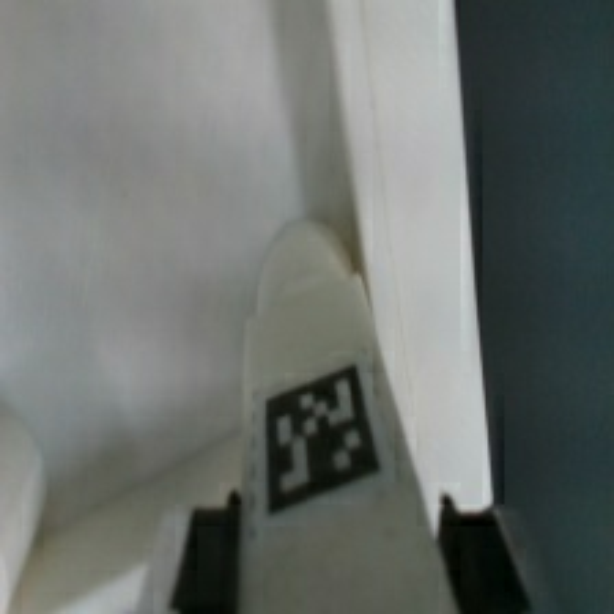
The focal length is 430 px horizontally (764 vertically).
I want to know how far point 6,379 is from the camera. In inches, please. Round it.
The depth is 6in.
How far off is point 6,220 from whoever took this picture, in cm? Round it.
That's 13cm.
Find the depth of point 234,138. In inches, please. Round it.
Around 5in.
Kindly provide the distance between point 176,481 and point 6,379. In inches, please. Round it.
It's about 2in.
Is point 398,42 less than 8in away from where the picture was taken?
yes
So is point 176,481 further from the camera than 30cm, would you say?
no
